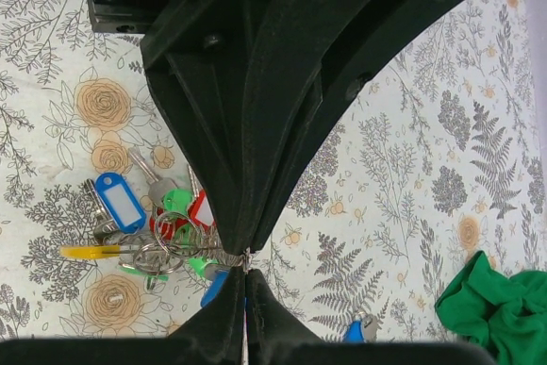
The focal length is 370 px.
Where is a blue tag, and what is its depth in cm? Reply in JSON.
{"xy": [116, 193], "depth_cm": 27.1}
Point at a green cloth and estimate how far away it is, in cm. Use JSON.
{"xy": [497, 310], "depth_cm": 43.0}
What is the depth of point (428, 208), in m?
0.418
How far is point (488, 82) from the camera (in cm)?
48.0
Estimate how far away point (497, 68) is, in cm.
49.0
